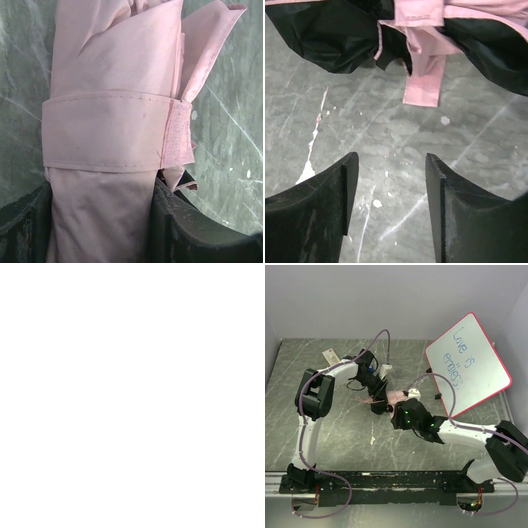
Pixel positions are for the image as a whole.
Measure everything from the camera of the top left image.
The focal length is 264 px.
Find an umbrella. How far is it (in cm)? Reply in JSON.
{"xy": [113, 79], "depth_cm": 9.8}
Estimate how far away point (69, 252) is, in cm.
10.5
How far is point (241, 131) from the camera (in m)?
0.241
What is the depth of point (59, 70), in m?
0.109
